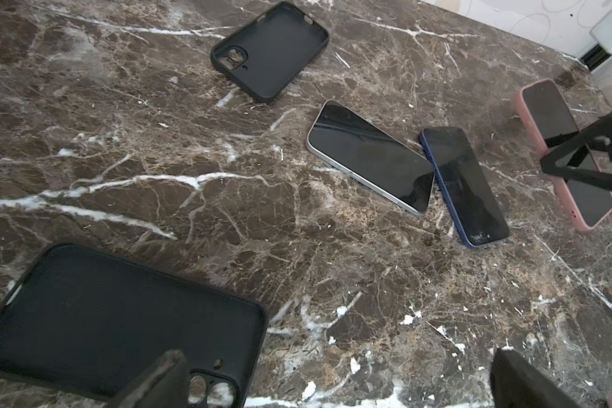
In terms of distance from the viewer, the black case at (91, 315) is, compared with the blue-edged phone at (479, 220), closer.
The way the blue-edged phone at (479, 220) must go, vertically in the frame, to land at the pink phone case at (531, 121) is up.
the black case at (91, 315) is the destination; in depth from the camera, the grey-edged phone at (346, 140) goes closer
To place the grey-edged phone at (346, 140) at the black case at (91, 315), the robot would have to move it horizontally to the left in the image.
